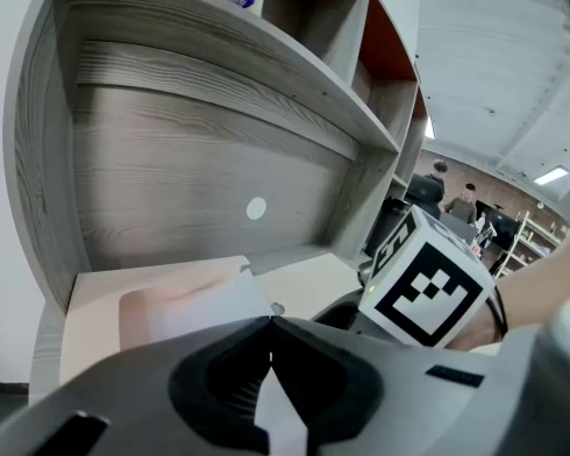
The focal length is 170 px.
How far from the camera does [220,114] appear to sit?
0.223 metres

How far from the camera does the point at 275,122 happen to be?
0.917 feet

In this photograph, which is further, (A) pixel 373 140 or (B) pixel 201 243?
(A) pixel 373 140

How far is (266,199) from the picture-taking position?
36.1 cm

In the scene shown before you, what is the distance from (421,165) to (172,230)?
562.3 cm

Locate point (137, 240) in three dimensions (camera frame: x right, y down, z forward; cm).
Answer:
(-22.8, 1.8, 22.0)

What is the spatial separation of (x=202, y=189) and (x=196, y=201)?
0.024m

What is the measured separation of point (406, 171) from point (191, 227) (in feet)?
2.403

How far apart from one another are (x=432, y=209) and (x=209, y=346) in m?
1.488

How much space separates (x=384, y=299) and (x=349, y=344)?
1.71 inches

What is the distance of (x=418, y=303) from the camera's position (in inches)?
3.49

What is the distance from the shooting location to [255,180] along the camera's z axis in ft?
1.055

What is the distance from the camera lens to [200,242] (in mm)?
300

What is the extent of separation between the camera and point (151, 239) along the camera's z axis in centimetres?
23.6

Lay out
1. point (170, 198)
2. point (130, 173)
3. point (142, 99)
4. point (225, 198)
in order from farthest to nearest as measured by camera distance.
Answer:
1. point (225, 198)
2. point (170, 198)
3. point (130, 173)
4. point (142, 99)

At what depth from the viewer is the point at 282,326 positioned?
0.300 feet

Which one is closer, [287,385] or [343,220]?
[287,385]

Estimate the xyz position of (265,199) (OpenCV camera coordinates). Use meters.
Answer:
(-0.040, -0.060, 0.360)

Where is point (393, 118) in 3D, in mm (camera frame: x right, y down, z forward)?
(298, -297, 395)

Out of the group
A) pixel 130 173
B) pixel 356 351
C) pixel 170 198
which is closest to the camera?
pixel 356 351

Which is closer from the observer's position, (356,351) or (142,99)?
(356,351)

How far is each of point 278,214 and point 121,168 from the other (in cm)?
31.0

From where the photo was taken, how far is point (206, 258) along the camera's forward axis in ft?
1.057
